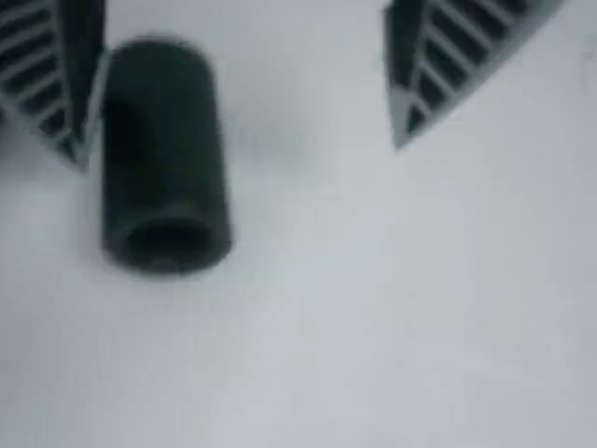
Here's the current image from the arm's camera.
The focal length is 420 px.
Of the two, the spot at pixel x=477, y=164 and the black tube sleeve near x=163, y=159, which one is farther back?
spot at pixel x=477, y=164
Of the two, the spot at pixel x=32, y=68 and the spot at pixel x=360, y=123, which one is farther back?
spot at pixel x=360, y=123
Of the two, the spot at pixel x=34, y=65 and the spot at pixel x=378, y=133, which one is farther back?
spot at pixel x=378, y=133
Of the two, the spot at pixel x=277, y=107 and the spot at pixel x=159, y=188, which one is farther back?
spot at pixel x=277, y=107
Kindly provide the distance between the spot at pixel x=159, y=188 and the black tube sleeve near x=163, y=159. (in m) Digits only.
0.007
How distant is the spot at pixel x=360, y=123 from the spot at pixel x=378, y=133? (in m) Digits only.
0.006
